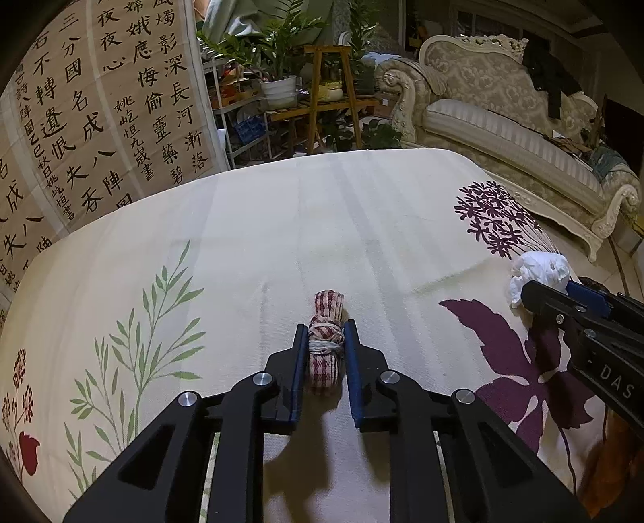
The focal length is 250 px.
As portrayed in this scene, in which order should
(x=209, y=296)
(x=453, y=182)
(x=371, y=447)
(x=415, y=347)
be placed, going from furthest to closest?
1. (x=453, y=182)
2. (x=209, y=296)
3. (x=415, y=347)
4. (x=371, y=447)

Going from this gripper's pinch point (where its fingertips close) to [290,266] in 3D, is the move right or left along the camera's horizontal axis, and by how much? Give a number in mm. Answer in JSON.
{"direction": "left", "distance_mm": 22}

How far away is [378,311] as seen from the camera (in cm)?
13.4

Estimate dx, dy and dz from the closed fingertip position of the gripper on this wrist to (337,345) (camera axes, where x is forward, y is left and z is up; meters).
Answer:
(-0.023, -0.006, 0.001)

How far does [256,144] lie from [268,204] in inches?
46.92

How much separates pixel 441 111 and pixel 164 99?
1.299 meters

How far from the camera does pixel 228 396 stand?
2.60 inches

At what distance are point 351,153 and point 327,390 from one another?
244 mm

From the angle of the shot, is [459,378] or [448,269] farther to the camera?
[448,269]

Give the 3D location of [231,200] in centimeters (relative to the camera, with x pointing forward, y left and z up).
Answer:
(21.2, 8.7, 6.5)

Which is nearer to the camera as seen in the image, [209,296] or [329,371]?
[329,371]

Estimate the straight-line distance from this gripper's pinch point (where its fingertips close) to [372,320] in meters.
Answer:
0.027

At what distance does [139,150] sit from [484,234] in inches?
33.81

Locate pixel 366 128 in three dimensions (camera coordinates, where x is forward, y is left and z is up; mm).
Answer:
(1178, -226, 774)

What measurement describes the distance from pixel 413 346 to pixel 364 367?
0.048 metres

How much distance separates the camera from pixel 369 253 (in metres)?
0.162

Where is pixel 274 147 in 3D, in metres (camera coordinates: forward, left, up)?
(1.242, 0.281, 0.685)

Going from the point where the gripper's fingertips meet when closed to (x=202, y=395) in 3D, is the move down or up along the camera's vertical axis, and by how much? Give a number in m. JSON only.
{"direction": "down", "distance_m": 0.031}

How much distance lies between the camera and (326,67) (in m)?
0.809

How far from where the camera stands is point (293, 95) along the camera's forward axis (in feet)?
2.716

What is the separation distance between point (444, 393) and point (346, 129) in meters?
1.235

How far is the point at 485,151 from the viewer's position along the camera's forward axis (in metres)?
1.030

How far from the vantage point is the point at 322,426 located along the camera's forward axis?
0.097 meters

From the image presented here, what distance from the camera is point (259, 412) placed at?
6.5 cm

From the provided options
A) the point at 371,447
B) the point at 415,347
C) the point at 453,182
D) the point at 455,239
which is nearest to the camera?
the point at 371,447

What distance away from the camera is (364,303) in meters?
0.139

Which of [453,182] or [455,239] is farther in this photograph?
[453,182]
